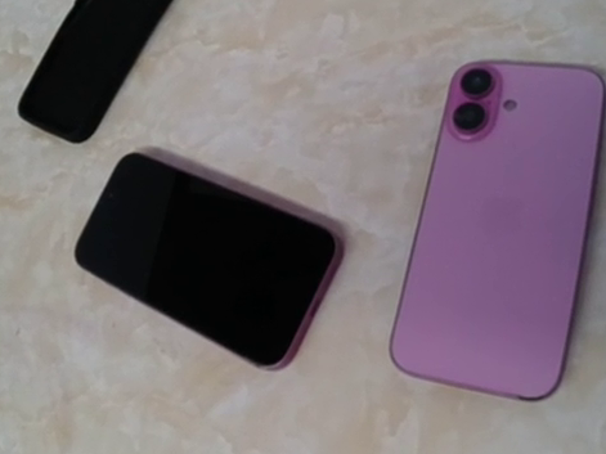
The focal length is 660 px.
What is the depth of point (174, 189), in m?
0.339
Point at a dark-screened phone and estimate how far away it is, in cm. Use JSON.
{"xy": [209, 256], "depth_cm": 31.9}
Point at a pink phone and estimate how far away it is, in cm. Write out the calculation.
Pixel: (501, 229)
Edge pixels: (422, 205), (585, 240)
Apparent size = sqrt((585 - 422)^2 + (240 - 205)^2) = 167 px
True size: about 7.0 cm
Depth = focal length * true size / apparent size = 660 * 7.0 / 167 = 27.7 cm
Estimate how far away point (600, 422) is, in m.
0.233
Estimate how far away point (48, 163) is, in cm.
40.0
